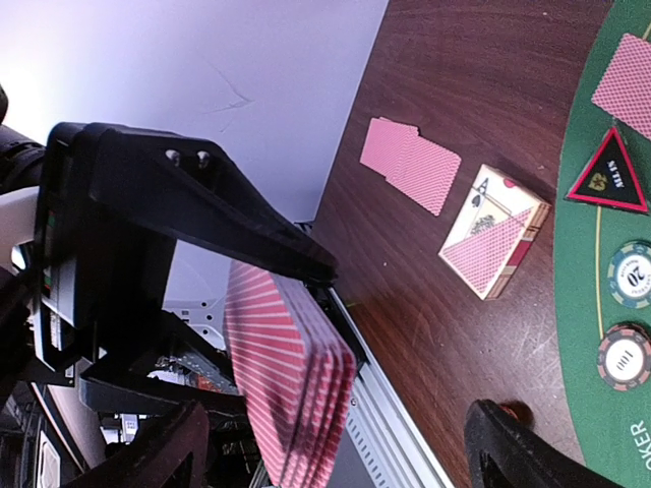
How far is the pink-backed playing card @ [425, 172] in front of your fingers, counting only the gripper's forward direction? In m, please. Format: JSON
Answer:
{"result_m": 0.285}
How far is the triangle @ [606, 183] from the fingertips, broken down into sideways, up-down and forward-back? In m, please. Format: JSON Count right and down and forward as positive.
Answer:
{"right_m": 0.177, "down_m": -0.053, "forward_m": 0.111}
I'm aiming for the pink-backed playing card @ [425, 172]: left or right from here? Format: JSON
Answer:
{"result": "right"}
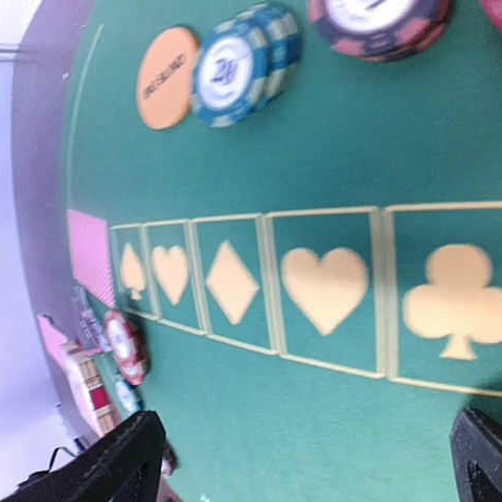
How far is the orange disc @ [165, 72] in front of your fingers, counting only the gripper's forward direction? In m, please. Format: JSON
Answer:
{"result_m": 0.101}
I'm aiming for the orange disc @ [165, 72]: left or right from here? Format: JSON
Answer:
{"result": "left"}
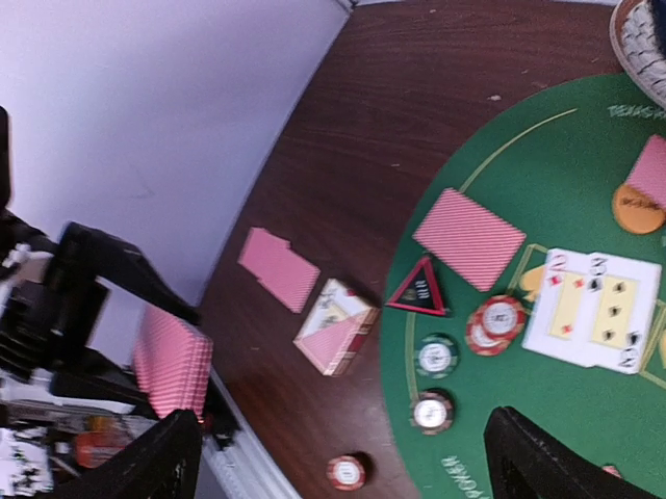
How far is the face-up card @ [620, 285] in front of your fingers, counting only the gripper's forward direction? In m, please. Format: JSON
Answer:
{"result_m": 0.126}
I'm aiming for the triangle @ [417, 295]: left or right from here? Format: JSON
Answer:
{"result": "right"}
